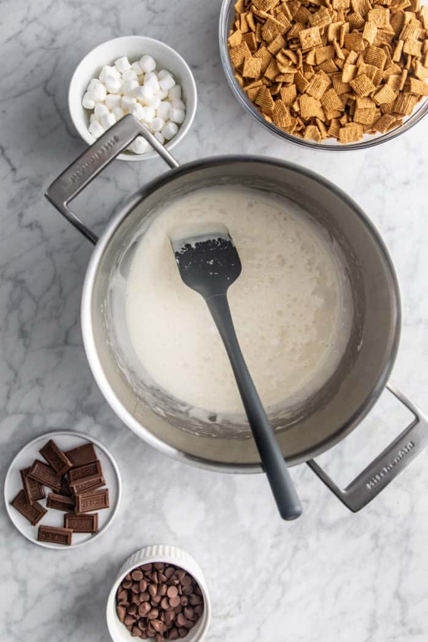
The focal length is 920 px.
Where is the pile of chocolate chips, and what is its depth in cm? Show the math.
Location: (159, 601)
Edges: (116, 597), (203, 606)
Span in the image = √((203 − 116)² + (606 − 597)²) = 87 px
Real span ≈ 8.3 cm
Distance from the camera = focal length × real span / span in the image = 920 × 8.3 / 87 = 87.8 cm
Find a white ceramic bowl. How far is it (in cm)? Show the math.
Location: (133, 55)
Edges: (70, 85), (194, 78)
Span in the image = √((194 − 70)² + (85 − 78)²) = 124 px
Real span ≈ 11.1 cm
Distance from the camera = focal length × real span / span in the image = 920 × 11.1 / 124 = 82.4 cm
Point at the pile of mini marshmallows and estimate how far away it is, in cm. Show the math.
Location: (135, 100)
Edges: (88, 88), (184, 112)
Span in the image = √((184 − 88)² + (112 − 88)²) = 99 px
Real span ≈ 8.9 cm
Distance from the camera = focal length × real span / span in the image = 920 × 8.9 / 99 = 82.7 cm
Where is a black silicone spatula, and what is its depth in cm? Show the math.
Location: (214, 282)
Edges: (196, 233), (291, 518)
Span in the image = √((291 − 196)² + (518 − 233)²) = 300 px
Real span ≈ 25.3 cm
Distance from the camera = focal length × real span / span in the image = 920 × 25.3 / 300 = 77.6 cm
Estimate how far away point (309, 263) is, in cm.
82.4
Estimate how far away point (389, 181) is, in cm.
88.0
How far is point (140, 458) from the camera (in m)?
0.875
